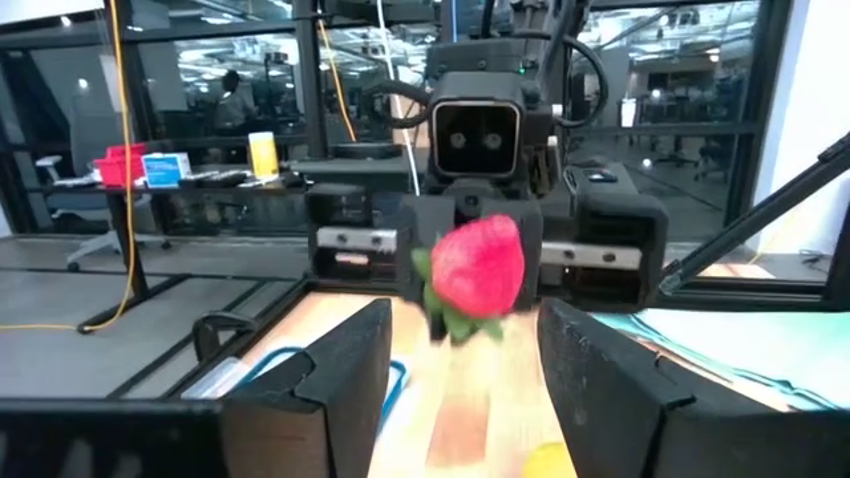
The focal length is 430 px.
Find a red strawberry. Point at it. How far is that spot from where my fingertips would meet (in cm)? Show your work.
Where the fingertips would meet: pixel (468, 318), depth ≈ 11.0 cm
Red strawberry: pixel (476, 256), depth ≈ 13.9 cm
Ahead = object depth - fingertip depth = 13.9 - 11.0 = 2.9 cm
Right of the fingertips ≈ 0.5 cm
Down from the fingertips ≈ -1.5 cm
Distance = sqrt(ahead^2 + right^2 + down^2) = sqrt(2.9^2 + 0.5^2 + (-1.5)^2) = 3.3 cm
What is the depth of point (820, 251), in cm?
275.2
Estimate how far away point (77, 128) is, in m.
3.34
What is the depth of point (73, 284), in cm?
292.3
